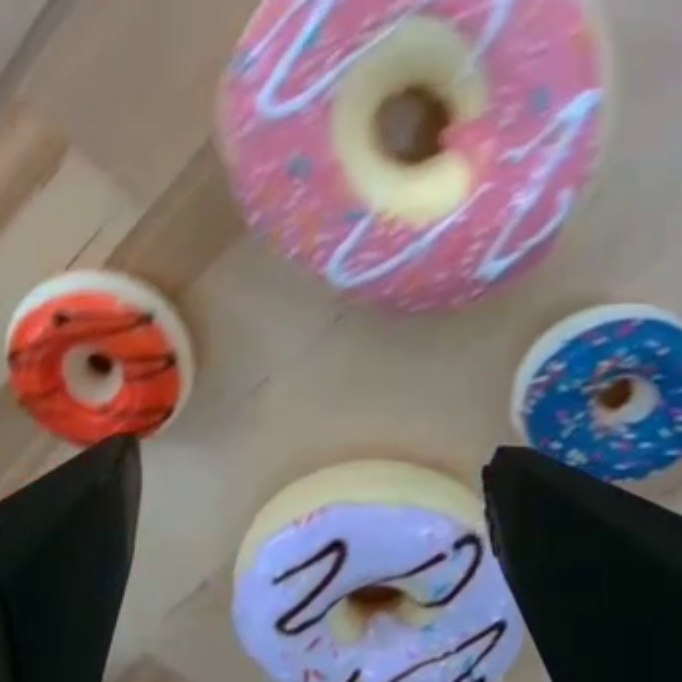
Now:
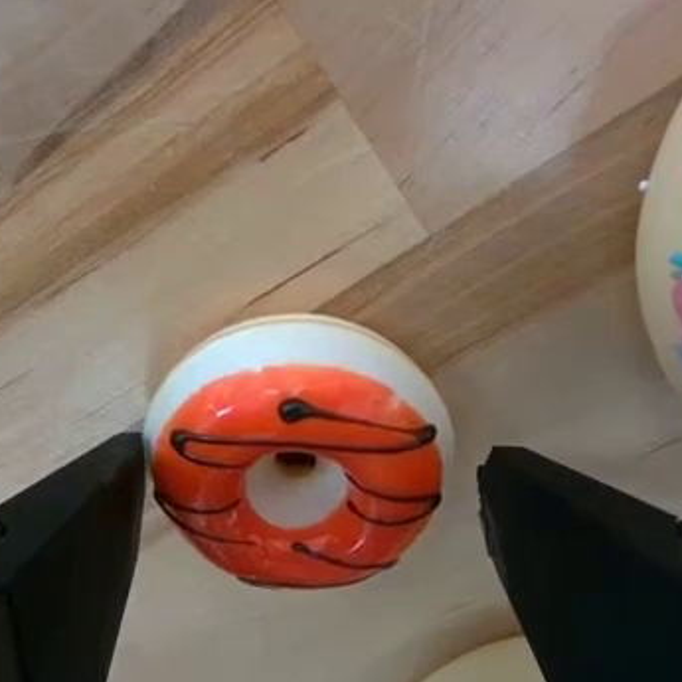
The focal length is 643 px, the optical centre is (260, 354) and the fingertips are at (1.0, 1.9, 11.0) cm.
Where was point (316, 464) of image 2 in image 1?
[113, 360]
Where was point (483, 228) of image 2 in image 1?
[173, 202]
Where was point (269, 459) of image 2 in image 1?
[78, 361]
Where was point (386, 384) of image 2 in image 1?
[112, 294]
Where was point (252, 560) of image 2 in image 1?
[77, 424]
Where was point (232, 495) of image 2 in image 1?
[50, 383]
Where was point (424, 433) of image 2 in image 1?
[149, 318]
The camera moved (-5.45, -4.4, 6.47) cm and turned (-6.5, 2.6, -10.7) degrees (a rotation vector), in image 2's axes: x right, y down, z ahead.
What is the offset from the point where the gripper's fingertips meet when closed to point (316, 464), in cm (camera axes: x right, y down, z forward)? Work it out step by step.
In image 1: (113, 360)
Lens distortion: small
With the camera's turn undone = (113, 360) rotated by (6.5, -2.6, 10.7) degrees = (89, 256)
Disparity in x = 89 - 316 = -227 px
Pixels from centre = 89 - 260 = -171 px
Depth = (focal length * move right - pixels from centre * move ahead) / disparity = (643 * (-5.45) - (-171) * 6.47) / (-227) = (-3504.35 - (-1106.37)) / (-227) = -2397.98 / (-227) = 10.6 cm
Right of the camera = (x - centre x) * depth / focal length = (316 - 260) * 10.6 / 643 = 0.9 cm
Down from the camera = (y - centre y) * depth / focal length = (464 - 354) * 10.6 / 643 = 1.8 cm
Offset = (right, down, depth) - fingertips = (0.9, 1.8, 10.6) - (1.0, 1.9, 11.0) = (-0.1, -0.1, -0.4) cm
Would the fingertips close on that exact spot? yes
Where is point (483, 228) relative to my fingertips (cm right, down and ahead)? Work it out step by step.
In image 1: (173, 202)
Lens distortion: small
With the camera's turn undone = (173, 202) rotated by (6.5, -2.6, 10.7) degrees = (178, 105)
Disparity in x = 178 - 483 = -305 px
Pixels from centre = 178 - 260 = -82 px
Depth = (focal length * move right - pixels from centre * move ahead) / disparity = (643 * (-5.45) - (-82) * 6.47) / (-305) = (-3504.35 - (-530.54)) / (-305) = -2973.81 / (-305) = 9.8 cm
Right of the camera = (x - centre x) * depth / focal length = (483 - 260) * 9.8 / 643 = 3.4 cm
Down from the camera = (y - centre y) * depth / focal length = (228 - 354) * 9.8 / 643 = -1.9 cm
Offset = (right, down, depth) - fingertips = (3.4, -1.9, 9.8) - (1.0, 1.9, 11.0) = (2.4, -3.8, -1.2) cm
Would the fingertips close on that exact spot? no
